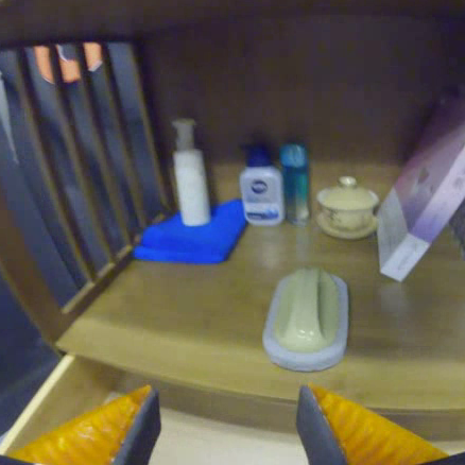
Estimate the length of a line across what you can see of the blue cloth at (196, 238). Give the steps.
True span ≈ 16.7 cm
Edges: (133, 254), (245, 226)
Apparent span = sqrt((245 - 133)^2 + (254 - 226)^2) = 115 px
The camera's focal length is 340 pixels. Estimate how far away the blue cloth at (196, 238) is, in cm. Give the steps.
Depth = focal length * true span / apparent span = 340 * 16.7 / 115 = 49.4 cm
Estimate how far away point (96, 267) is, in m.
0.429
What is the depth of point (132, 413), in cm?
11.5
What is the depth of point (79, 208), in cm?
102.4
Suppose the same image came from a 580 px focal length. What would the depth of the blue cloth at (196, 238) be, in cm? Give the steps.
Depth = focal length * true span / apparent span = 580 * 16.7 / 115 = 84.2 cm
